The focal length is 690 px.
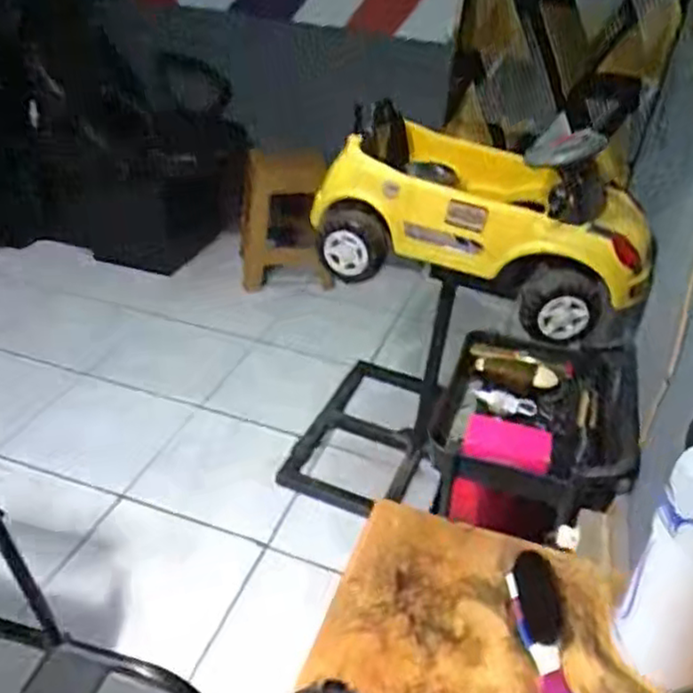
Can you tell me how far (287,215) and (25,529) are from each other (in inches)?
57.43

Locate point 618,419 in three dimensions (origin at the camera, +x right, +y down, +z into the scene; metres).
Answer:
(0.434, 0.117, 1.101)

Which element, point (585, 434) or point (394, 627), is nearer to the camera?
point (394, 627)

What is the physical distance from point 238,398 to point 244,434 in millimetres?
267

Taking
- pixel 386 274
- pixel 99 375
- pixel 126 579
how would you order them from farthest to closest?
pixel 386 274, pixel 99 375, pixel 126 579

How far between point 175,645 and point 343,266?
2.910 ft

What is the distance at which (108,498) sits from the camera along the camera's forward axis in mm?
1678

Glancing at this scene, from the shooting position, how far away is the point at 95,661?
114.3 cm

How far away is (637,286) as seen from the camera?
4.338ft

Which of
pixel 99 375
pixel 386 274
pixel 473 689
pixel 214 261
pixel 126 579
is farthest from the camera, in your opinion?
pixel 214 261

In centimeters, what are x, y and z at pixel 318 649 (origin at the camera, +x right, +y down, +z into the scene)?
(-1.8, 19.2, 43.9)

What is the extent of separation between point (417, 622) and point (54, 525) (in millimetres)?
1346

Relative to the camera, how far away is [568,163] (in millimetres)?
1391

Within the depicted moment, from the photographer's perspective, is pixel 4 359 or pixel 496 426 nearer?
pixel 496 426

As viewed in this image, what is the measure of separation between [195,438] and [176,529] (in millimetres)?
307

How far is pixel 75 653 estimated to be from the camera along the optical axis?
113.8cm

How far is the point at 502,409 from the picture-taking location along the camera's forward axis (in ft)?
3.764

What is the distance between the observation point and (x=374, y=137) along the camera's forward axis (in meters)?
1.565

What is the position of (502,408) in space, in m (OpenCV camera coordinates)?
(0.259, 0.103, 1.148)

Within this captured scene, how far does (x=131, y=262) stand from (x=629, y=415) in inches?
64.41

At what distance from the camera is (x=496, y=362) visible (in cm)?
124.9

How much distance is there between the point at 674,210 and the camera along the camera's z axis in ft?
4.762

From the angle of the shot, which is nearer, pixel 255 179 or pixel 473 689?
pixel 473 689
